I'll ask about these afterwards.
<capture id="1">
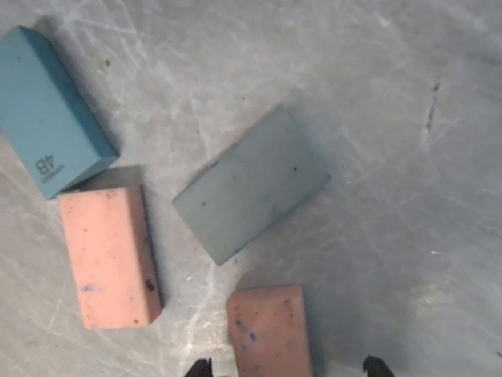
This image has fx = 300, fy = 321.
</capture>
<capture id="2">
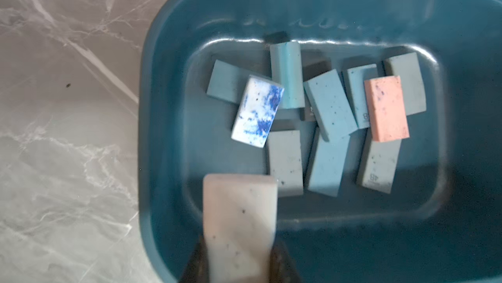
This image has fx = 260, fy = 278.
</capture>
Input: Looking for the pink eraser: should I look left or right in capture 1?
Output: left
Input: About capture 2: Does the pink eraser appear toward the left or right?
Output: right
